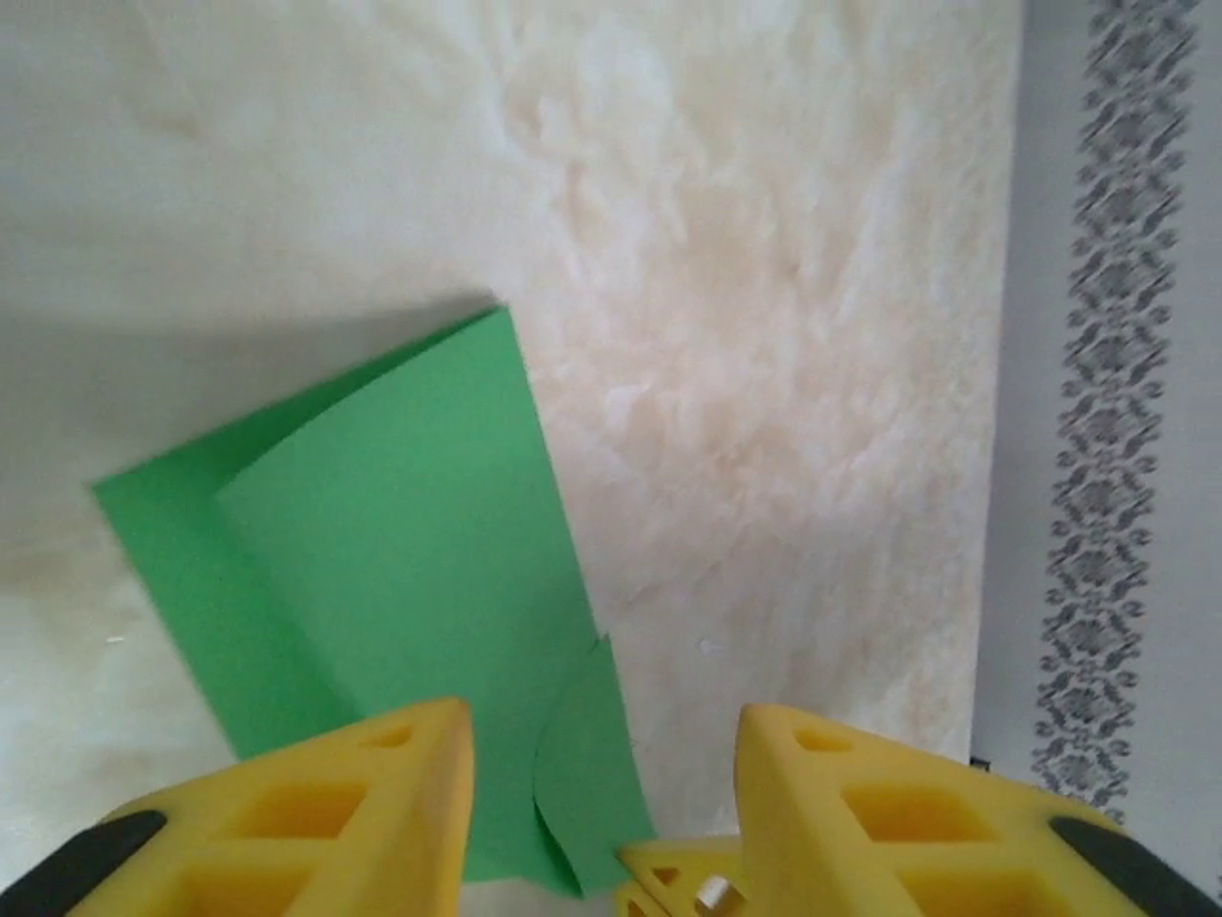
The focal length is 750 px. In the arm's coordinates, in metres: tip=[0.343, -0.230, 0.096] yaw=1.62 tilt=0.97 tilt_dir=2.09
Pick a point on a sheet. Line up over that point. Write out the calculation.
Sheet: pixel (382, 554)
Where the gripper would land: (265, 623)
Gap right in the image ≈ 0.027 m
Gap up in the image ≈ 0.010 m
Image right, in the arm's axes = (cos(yaw), sin(yaw)) = (cos(1.62), sin(1.62)) = (-0.049, 0.999)
Image up, in the arm's axes = (-sin(yaw), cos(yaw)) = (-0.999, -0.049)
Move = gap right * image right + gap up * image up = 0.027 * (-0.049, 0.999) + 0.010 * (-0.999, -0.049) = (-0.011, 0.026) m
Target = tip + move = (0.343, -0.230) + (-0.011, 0.026) = (0.332, -0.204) m
Distance to move = sqrt((-0.011)^2 + 0.026^2) = 0.028 m
Already lined up (within 0.02 m)? 0.028 >= 0.02, so no
